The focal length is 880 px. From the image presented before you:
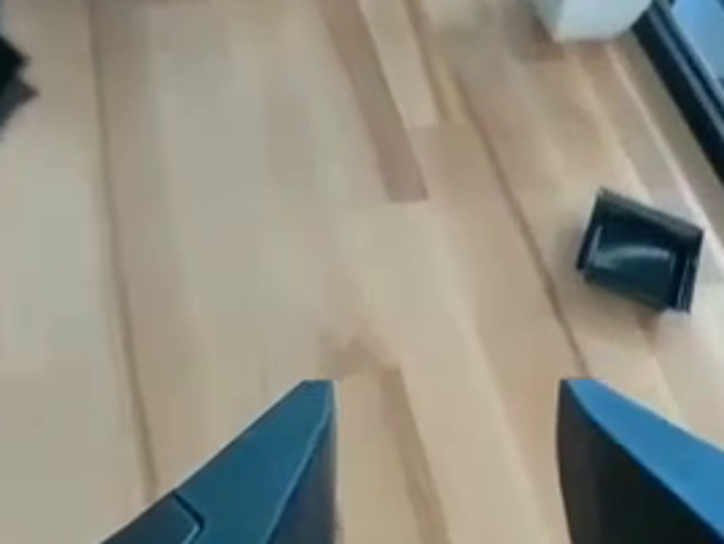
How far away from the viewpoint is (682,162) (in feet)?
1.716

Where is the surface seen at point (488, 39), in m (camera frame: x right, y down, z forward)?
(0.081, -0.149, 0.560)

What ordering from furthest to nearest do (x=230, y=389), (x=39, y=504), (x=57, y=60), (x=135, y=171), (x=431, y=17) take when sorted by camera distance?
1. (x=431, y=17)
2. (x=57, y=60)
3. (x=135, y=171)
4. (x=230, y=389)
5. (x=39, y=504)

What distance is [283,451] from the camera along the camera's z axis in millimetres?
84

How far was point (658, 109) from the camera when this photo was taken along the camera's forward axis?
547 millimetres

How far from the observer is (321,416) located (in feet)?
0.305

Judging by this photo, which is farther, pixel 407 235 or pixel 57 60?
pixel 57 60

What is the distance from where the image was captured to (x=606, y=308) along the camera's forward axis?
0.452 metres

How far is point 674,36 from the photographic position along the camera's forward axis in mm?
568

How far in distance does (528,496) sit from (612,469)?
31.4 cm

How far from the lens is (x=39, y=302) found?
0.402 meters

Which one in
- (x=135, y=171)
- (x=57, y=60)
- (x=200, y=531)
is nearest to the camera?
(x=200, y=531)

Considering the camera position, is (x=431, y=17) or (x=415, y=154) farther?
(x=431, y=17)

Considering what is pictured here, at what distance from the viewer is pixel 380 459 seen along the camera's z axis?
1.263 feet

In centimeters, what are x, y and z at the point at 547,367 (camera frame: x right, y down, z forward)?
(9.1, 4.7, 42.6)

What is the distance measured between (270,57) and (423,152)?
0.109 m

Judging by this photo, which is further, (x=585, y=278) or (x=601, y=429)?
(x=585, y=278)

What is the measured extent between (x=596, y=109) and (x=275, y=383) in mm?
276

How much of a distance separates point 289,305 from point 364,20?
219 millimetres

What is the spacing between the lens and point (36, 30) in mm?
500

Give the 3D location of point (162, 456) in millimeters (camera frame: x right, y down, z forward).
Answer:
(-84, 77, 370)

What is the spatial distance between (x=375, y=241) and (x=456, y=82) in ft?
0.447

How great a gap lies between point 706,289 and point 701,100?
0.135m
